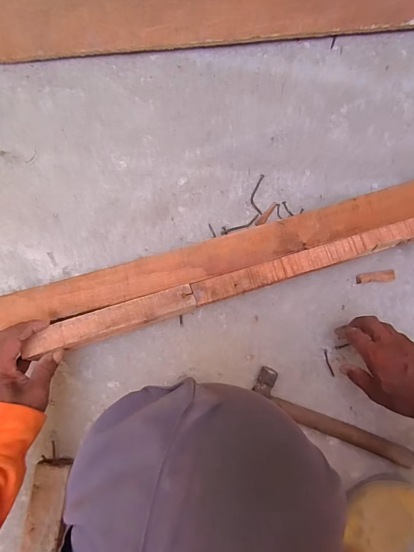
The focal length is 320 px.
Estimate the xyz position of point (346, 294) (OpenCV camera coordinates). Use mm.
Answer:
(233, 30, 538)

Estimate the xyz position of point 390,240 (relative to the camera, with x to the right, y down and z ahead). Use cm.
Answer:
(28.1, -5.4, 49.3)

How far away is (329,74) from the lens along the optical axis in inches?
21.78

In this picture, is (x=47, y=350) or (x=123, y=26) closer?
(x=47, y=350)

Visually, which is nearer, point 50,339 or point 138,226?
point 50,339

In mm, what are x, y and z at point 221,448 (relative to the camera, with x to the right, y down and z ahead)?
(8, 87, 162)

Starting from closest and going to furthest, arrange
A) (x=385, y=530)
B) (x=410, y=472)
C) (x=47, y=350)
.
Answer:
1. (x=47, y=350)
2. (x=385, y=530)
3. (x=410, y=472)

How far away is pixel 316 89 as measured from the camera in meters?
0.552

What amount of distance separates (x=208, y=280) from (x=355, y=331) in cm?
22.2

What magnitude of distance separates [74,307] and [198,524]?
1.248ft

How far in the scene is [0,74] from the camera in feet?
1.668

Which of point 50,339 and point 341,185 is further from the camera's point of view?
point 341,185

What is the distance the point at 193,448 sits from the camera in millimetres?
157

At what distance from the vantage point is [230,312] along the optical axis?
1.723 feet

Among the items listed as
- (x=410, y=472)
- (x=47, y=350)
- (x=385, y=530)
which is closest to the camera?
(x=47, y=350)

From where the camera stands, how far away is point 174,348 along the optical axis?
523mm

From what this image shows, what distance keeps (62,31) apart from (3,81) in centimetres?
12.2

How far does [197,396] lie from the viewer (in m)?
0.175

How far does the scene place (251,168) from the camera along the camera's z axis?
539mm

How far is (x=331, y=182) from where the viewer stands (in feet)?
1.800

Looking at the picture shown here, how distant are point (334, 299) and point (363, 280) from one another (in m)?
0.055

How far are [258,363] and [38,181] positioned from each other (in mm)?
459

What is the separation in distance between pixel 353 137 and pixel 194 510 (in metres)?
0.593
